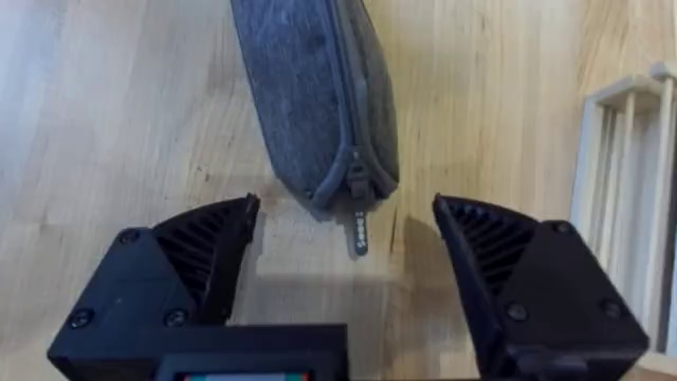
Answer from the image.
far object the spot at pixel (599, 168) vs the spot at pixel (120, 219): spot at pixel (599, 168)
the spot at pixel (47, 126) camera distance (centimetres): 23.8
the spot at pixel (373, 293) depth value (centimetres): 25.3
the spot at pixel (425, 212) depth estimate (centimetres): 26.7
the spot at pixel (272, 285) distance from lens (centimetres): 24.4
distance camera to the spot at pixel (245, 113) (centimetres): 25.8
